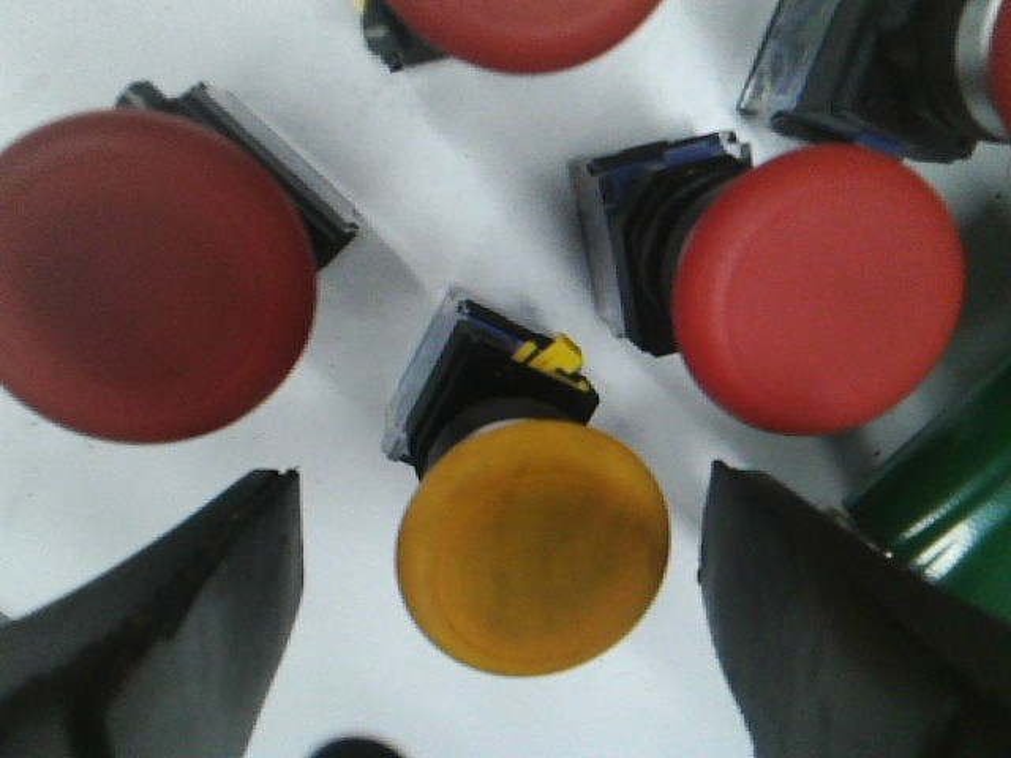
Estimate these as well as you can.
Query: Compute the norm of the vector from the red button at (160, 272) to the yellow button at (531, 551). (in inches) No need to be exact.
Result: 2 inches.
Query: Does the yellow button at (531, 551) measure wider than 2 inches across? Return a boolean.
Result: False
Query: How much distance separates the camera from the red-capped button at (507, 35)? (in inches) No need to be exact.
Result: 3 inches.
